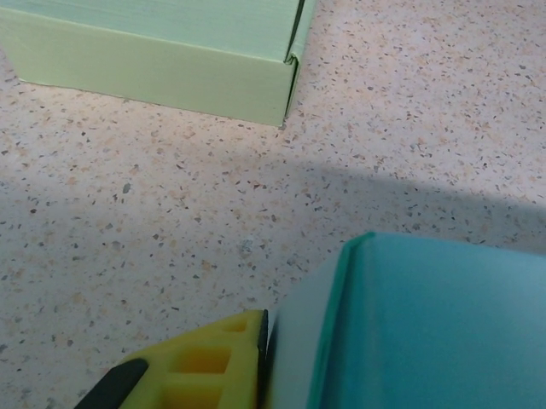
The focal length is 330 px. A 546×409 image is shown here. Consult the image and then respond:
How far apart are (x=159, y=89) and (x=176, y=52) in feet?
0.087

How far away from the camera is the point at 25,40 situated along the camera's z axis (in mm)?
158

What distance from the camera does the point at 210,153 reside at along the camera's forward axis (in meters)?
0.170

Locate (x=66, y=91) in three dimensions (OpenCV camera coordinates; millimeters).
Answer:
(-113, -62, 180)

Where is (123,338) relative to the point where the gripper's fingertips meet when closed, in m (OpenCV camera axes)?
(-0.060, 0.019, 0.036)

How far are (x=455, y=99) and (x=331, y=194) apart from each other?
10.7cm

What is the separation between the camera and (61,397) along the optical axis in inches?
4.68

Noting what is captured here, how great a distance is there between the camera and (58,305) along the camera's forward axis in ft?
0.434

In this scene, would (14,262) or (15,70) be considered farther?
(15,70)

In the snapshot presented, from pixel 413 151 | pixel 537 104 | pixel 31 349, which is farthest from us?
pixel 537 104

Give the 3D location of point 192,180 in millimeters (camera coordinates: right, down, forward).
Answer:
(-39, -12, 162)

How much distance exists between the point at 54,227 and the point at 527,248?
22.2 centimetres

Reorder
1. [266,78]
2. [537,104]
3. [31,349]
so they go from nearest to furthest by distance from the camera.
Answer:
[31,349]
[266,78]
[537,104]

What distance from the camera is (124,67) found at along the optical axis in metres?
0.163

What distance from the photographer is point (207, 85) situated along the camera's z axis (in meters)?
0.164

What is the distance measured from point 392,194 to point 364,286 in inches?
4.88

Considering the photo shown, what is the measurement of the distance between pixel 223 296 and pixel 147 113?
106 mm

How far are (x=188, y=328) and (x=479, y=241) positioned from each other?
140mm

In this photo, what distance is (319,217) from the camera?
159mm

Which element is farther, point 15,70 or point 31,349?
point 15,70

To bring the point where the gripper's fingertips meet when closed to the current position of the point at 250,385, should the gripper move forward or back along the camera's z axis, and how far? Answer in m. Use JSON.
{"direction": "back", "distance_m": 0.037}

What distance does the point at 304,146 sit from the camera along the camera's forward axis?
17.6 cm

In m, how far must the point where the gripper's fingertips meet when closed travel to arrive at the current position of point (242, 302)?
0.048

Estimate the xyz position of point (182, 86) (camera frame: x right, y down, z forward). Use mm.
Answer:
(-45, -59, 167)

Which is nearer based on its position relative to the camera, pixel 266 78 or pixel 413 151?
pixel 266 78

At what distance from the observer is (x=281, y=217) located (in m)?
0.157

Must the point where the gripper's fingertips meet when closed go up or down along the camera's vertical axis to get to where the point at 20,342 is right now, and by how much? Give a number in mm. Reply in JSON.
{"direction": "down", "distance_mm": 19}
